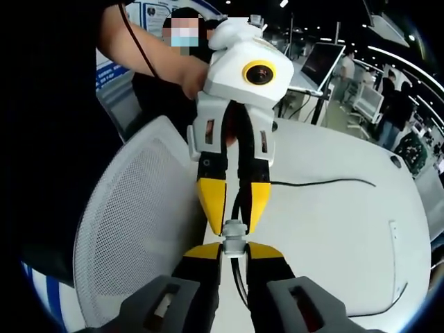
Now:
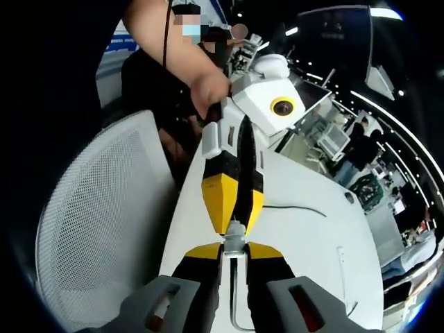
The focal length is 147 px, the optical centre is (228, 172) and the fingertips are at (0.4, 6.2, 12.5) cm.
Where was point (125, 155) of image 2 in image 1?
[151, 161]
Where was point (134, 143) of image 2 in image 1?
[156, 149]
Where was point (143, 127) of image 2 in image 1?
[161, 132]
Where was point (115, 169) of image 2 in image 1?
[143, 177]
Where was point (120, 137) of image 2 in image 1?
[140, 147]
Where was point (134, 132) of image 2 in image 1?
[153, 139]
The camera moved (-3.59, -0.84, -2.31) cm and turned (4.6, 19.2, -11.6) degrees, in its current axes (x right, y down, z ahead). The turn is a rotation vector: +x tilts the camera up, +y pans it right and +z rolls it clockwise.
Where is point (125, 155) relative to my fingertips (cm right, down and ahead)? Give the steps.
Same point in image 1: (151, 161)
Lens distortion: too large to triangulate
Depth ≈ 22.6 cm
Right of the camera ≈ -19.2 cm
Down from the camera ≈ -3.2 cm
Offset = (right, down, depth) − fingertips = (-19.2, -3.2, 22.6) − (0.4, 6.2, 12.5) = (-19.6, -9.4, 10.1) cm
Between the fingers? no
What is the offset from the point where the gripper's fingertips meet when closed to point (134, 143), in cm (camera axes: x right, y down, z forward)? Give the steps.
Same point in image 1: (156, 149)
Lens distortion: too large to triangulate
Depth ≈ 24.3 cm
Right of the camera ≈ -18.5 cm
Down from the camera ≈ -5.6 cm
Offset = (right, down, depth) − fingertips = (-18.5, -5.6, 24.3) − (0.4, 6.2, 12.5) = (-18.9, -11.8, 11.8) cm
Between the fingers? no
